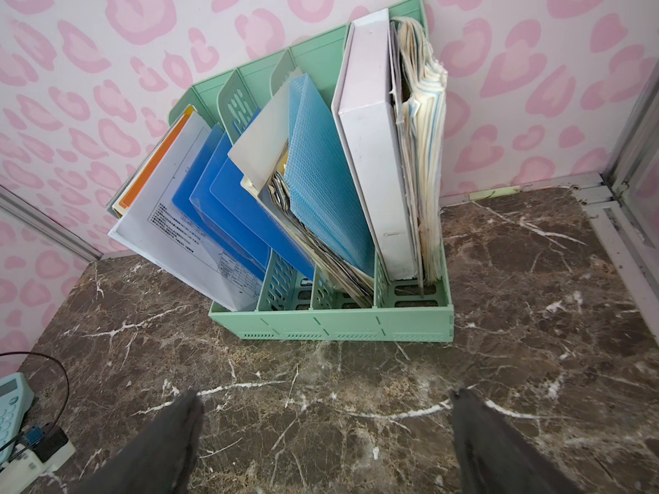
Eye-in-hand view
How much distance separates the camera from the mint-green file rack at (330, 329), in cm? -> 37.8 cm
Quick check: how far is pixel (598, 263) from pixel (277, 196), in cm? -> 40.6 cm
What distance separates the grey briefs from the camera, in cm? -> I can't tell, because I don't see any grey briefs.
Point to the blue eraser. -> This image doesn't seem to have a blue eraser in it.
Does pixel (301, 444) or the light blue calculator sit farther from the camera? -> the light blue calculator
